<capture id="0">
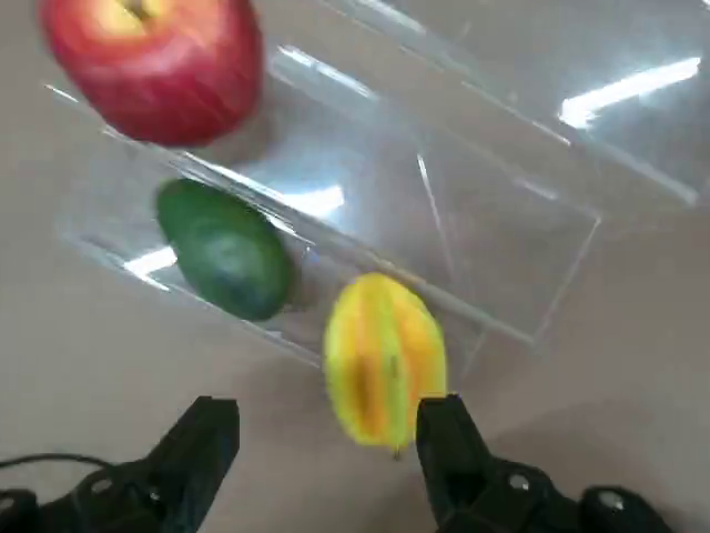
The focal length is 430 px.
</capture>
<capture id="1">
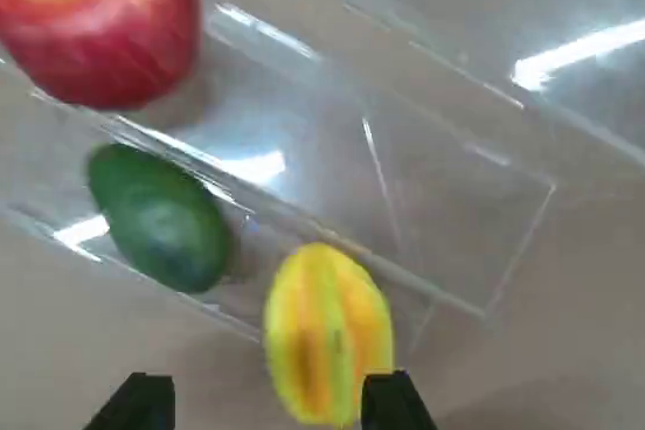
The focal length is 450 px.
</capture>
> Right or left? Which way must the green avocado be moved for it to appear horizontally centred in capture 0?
right
